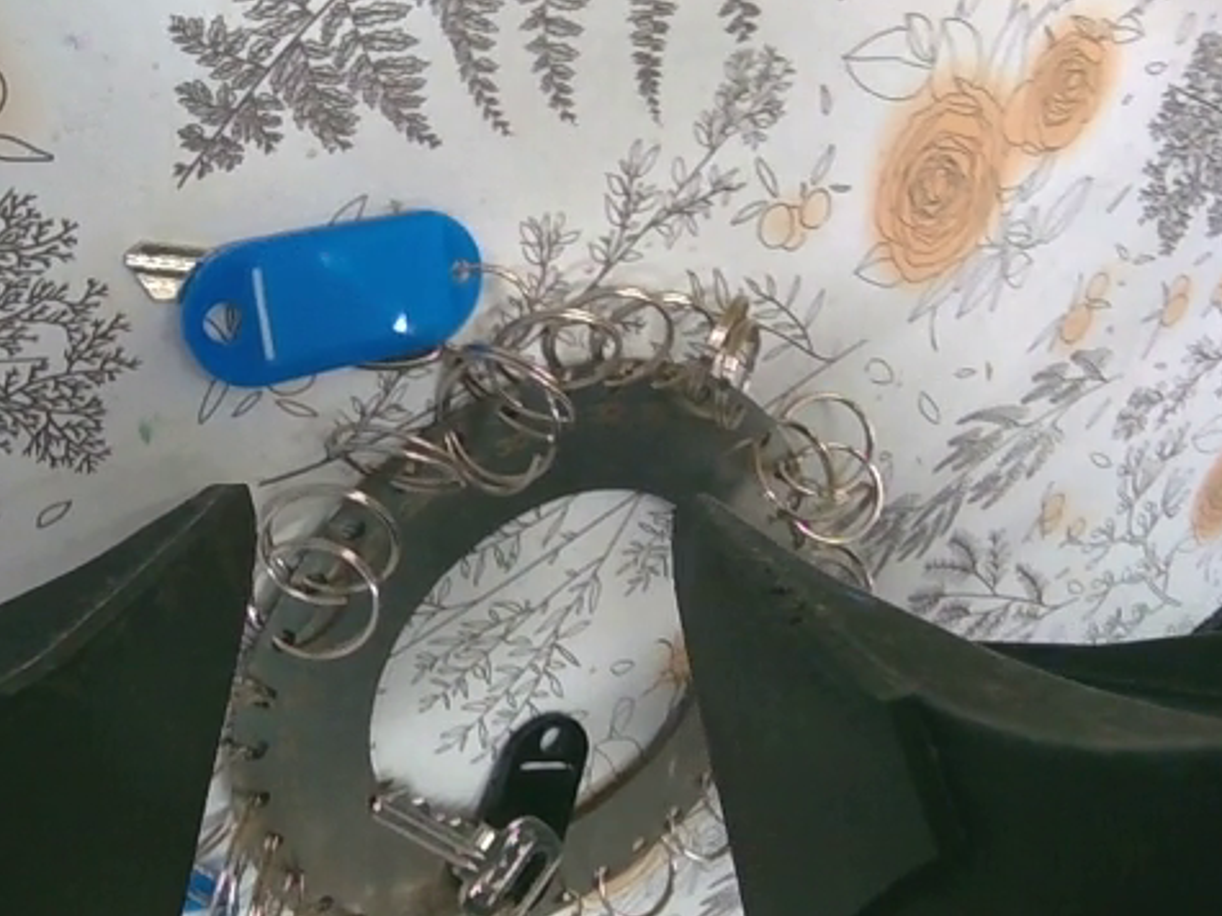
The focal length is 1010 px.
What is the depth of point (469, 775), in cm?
21.4
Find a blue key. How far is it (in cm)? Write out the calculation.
Pixel: (371, 289)
Opposite edges: (184, 326), (480, 271)
Span in the image = √((480 − 184)² + (326 − 271)²) = 301 px
True span ≈ 4.9 cm
Distance = focal length × true span / span in the image = 1010 × 4.9 / 301 = 16.4 cm
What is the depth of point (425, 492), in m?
0.18
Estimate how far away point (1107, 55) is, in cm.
23.2
